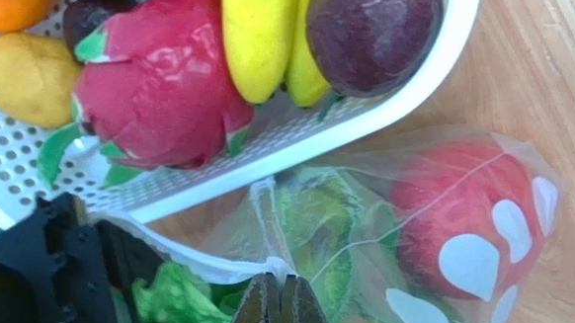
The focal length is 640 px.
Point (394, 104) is 8.9 centimetres above the table.
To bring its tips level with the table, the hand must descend 24.3 centimetres.
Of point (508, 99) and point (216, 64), point (216, 64) is higher.
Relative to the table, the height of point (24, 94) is 6.8 centimetres.
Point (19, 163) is 5.3 centimetres above the table.
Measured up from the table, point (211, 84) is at 7.7 centimetres.
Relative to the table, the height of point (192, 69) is 8.3 centimetres.
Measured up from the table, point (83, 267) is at 21.7 centimetres.
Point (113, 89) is 9.6 centimetres above the table.
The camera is 36.3 centimetres above the table.
